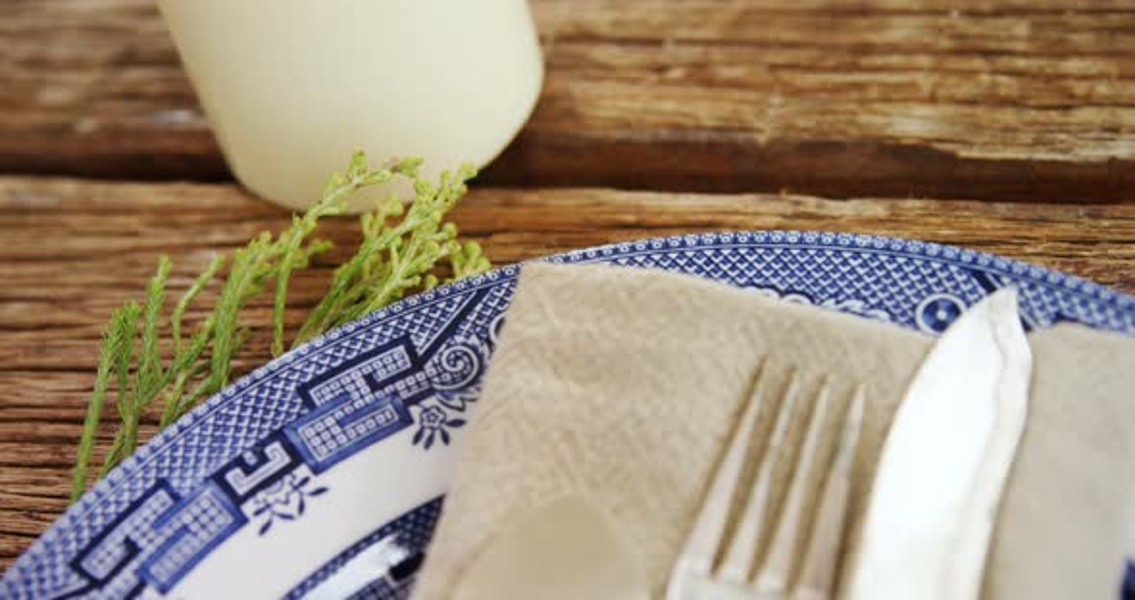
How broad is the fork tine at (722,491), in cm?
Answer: Roughly 0.5 centimeters
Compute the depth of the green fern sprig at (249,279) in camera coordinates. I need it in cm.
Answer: Roughly 38.0 centimeters
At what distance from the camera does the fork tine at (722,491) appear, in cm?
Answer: Roughly 32.0 centimeters
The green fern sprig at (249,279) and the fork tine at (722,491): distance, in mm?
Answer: Roughly 121 millimeters
